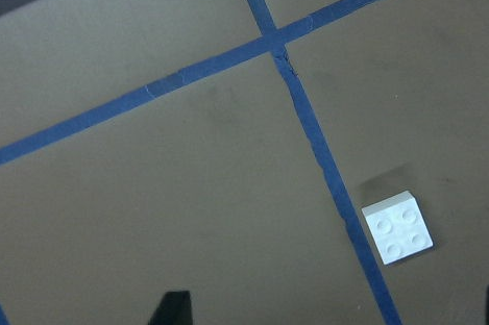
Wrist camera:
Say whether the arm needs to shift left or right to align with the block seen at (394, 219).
right

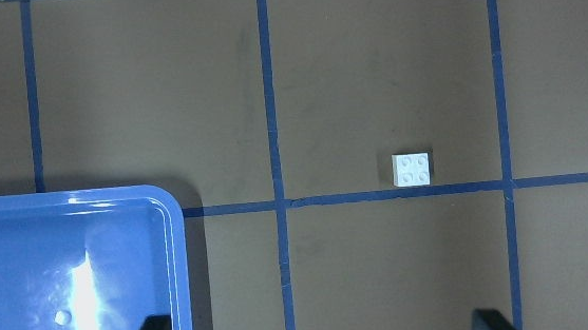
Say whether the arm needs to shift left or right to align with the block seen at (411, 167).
right

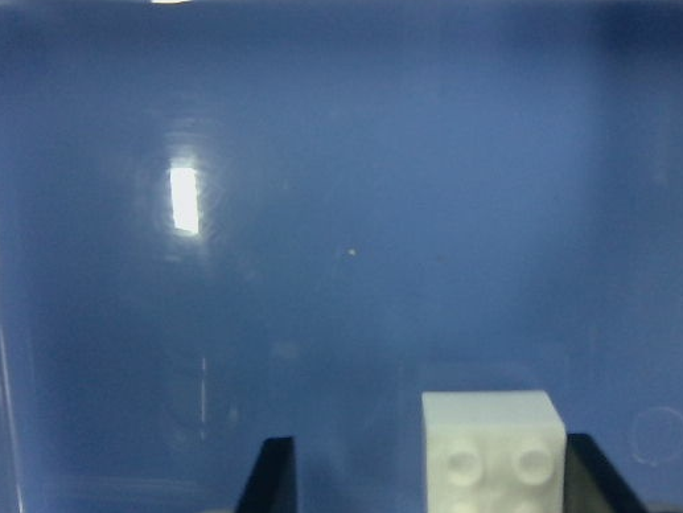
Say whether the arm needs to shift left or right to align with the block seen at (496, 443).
right

